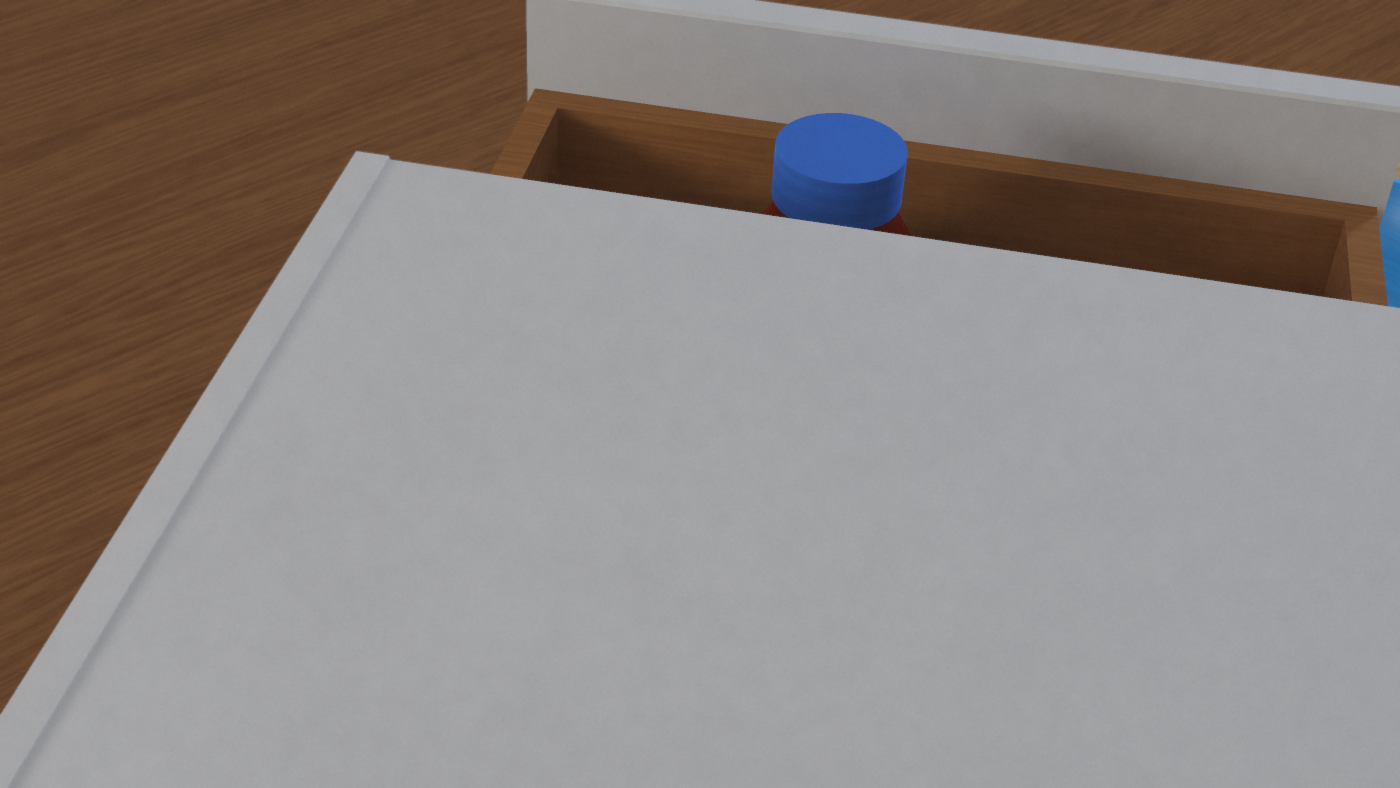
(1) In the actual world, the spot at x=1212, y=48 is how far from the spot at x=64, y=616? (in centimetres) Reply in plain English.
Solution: The Euclidean distance from the spot at x=1212, y=48 to the spot at x=64, y=616 measures 279 cm.
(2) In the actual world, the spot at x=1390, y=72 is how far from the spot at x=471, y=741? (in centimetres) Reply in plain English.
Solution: The Euclidean distance from the spot at x=1390, y=72 to the spot at x=471, y=741 measures 283 cm.
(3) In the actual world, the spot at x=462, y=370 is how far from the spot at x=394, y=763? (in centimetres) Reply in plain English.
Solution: The Euclidean distance from the spot at x=462, y=370 to the spot at x=394, y=763 measures 9 cm.
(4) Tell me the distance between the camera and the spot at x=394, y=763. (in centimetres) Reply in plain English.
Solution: The z-distance from the camera to the spot at x=394, y=763 is 30 cm.
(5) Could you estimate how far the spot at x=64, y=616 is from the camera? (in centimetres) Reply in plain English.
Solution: The z-distance from the camera to the spot at x=64, y=616 is 32 cm.
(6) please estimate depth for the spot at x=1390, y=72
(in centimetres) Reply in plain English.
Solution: Seen from the camera, the spot at x=1390, y=72 lies at a depth of 290 cm.
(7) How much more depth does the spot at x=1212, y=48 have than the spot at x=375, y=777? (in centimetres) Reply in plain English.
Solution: The difference in camera distance, the spot at x=1212, y=48 minus the spot at x=375, y=777, is 263 cm.
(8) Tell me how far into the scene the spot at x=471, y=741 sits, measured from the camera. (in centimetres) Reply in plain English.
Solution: The z-distance from the camera to the spot at x=471, y=741 is 30 cm.
